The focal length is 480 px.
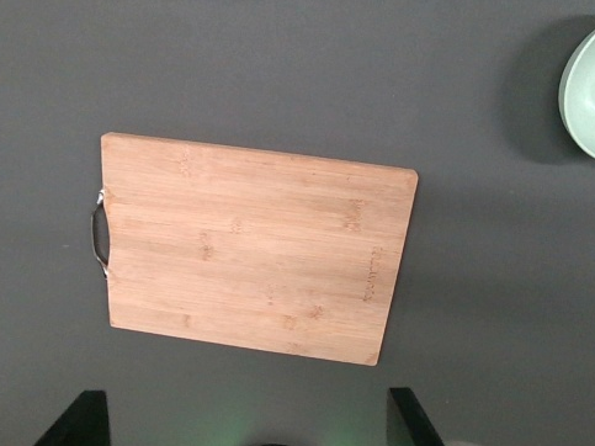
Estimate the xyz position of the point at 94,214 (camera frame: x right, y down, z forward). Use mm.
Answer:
(-233, -9, 539)

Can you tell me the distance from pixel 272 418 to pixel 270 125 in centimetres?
38.1

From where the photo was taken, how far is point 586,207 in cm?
49.8

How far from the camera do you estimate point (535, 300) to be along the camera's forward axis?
0.537 meters

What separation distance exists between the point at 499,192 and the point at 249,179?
0.259 metres

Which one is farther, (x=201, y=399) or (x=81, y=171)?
(x=201, y=399)

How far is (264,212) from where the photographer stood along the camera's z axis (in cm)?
51.1

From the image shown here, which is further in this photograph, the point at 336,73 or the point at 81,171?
the point at 81,171

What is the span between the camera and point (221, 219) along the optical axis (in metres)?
0.517

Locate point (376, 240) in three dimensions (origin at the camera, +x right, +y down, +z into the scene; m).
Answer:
(0.084, 0.019, 0.513)

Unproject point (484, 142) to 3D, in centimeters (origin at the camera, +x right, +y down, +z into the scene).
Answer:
(18.6, -8.0, 48.3)

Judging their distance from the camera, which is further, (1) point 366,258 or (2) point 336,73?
(1) point 366,258

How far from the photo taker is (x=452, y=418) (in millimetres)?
600

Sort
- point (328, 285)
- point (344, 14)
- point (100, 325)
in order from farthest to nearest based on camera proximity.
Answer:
point (100, 325), point (328, 285), point (344, 14)

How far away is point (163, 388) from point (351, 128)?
1.351 feet

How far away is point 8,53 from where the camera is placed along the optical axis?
48.4 cm

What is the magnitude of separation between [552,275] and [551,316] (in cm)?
5.1

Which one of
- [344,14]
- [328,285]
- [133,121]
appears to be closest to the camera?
[344,14]

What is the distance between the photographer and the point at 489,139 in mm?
482

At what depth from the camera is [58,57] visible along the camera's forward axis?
18.96 inches

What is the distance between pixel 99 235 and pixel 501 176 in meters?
0.446

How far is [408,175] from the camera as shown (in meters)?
0.488

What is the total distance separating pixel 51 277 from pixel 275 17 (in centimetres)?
40.2
